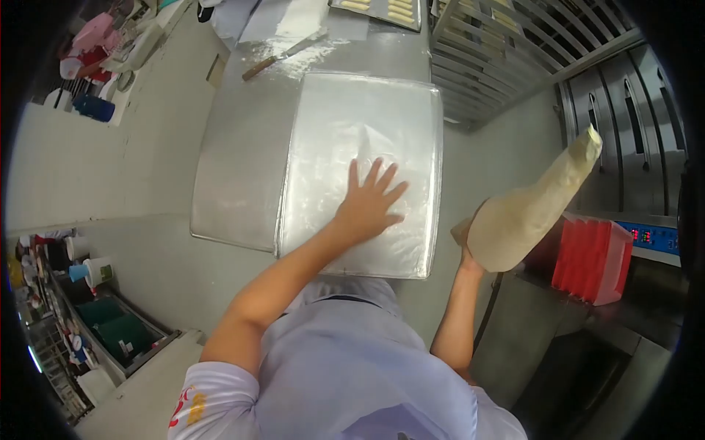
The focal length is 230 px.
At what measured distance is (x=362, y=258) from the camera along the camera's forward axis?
0.48 meters

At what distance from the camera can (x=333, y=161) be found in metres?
0.46

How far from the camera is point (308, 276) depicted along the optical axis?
0.37m

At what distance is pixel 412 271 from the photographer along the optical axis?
47.5 centimetres

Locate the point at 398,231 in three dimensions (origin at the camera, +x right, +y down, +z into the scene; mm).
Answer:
(100, 19, 474)

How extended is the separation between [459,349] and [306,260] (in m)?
0.34

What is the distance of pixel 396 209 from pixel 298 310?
28.3cm

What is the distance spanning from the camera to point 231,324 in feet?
0.86

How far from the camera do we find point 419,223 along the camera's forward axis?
0.47 m

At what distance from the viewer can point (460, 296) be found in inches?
15.50

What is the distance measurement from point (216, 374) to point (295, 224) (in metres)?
0.33

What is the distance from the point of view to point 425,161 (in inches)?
18.34

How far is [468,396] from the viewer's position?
0.19 m

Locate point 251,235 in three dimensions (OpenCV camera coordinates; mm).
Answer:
(-297, 38, 624)

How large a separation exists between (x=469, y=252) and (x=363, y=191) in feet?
0.79

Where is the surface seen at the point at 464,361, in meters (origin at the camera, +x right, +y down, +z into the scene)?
(0.221, 0.272, 0.342)
